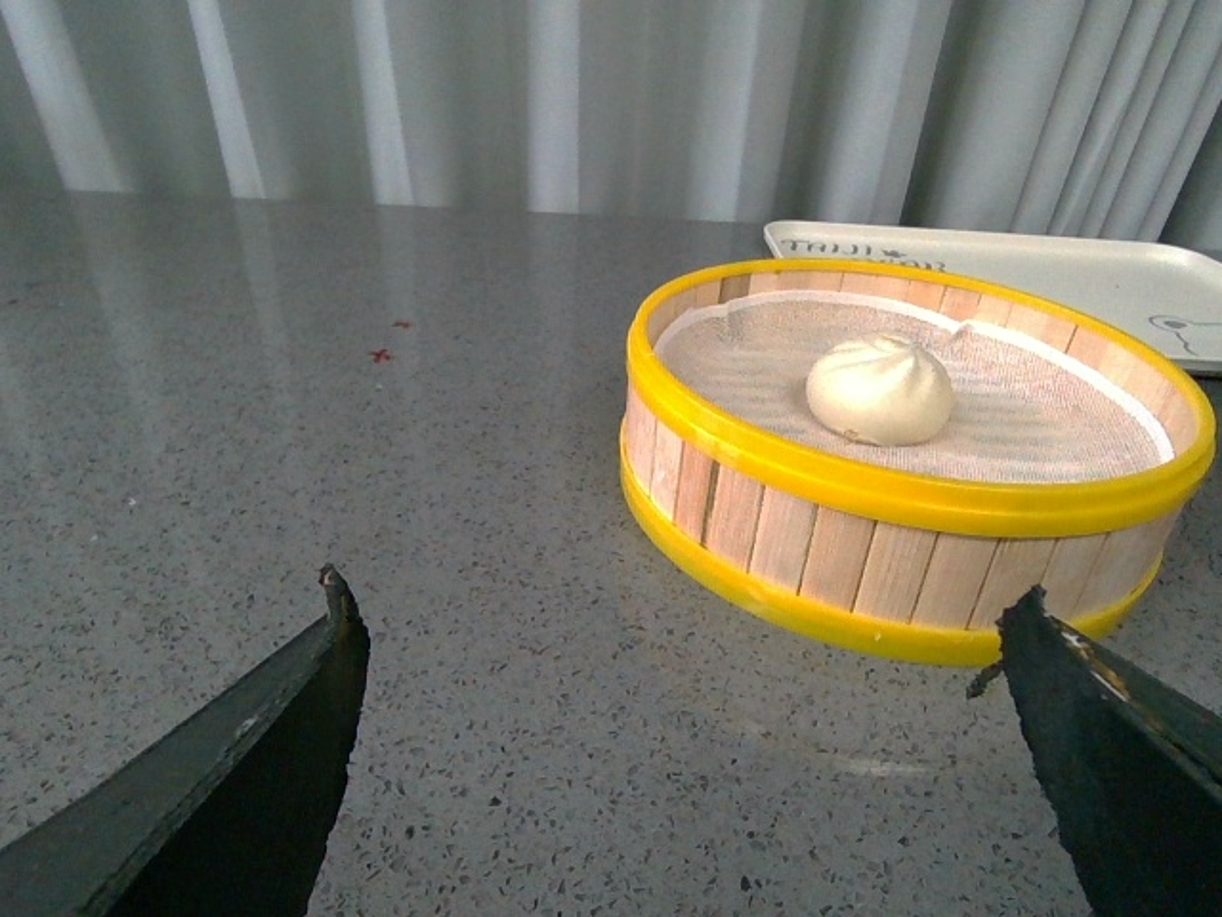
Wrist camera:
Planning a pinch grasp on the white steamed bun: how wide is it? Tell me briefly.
Approximately 6 cm.
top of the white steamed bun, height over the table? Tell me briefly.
It reaches 6 cm.
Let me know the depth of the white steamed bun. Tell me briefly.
It's roughly 30 cm from the lens.
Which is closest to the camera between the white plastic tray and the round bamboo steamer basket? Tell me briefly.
Looks like the round bamboo steamer basket.
